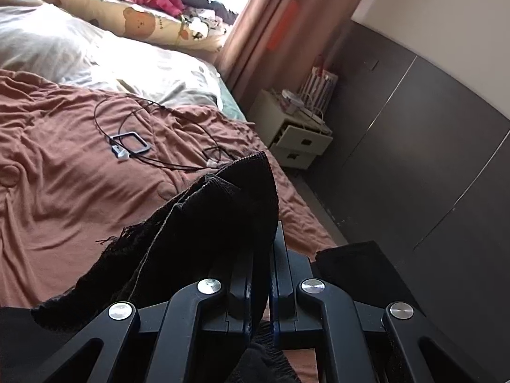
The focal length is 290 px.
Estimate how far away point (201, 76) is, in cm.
130.3
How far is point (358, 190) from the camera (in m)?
1.642
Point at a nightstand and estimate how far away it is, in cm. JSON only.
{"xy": [292, 138], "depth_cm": 163.1}
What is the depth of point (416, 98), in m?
1.408
